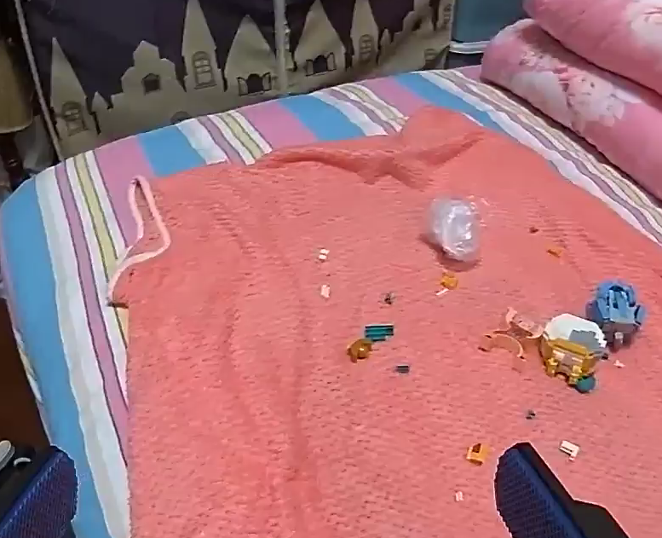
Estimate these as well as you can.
Q1. Give me the direct distance from the spot at pixel 151,436 to the spot at pixel 376,50. Give it in centimetres. Tell me briefly.
A1. The spot at pixel 151,436 and the spot at pixel 376,50 are 131.9 cm apart.

Q2. Can you tell how far the spot at pixel 376,50 is from the camera (centimetres)? Tell me briefly.
A2. The z-distance from the camera to the spot at pixel 376,50 is 142.8 cm.

Q3. Is the spot at pixel 510,27 nearer the camera than the spot at pixel 574,104 is?
A3. No

Q4. depth from camera for the spot at pixel 273,461
Give it in centimetres. Tell me briefly.
A4. In this image, the depth of the spot at pixel 273,461 is roughly 36.8 cm.

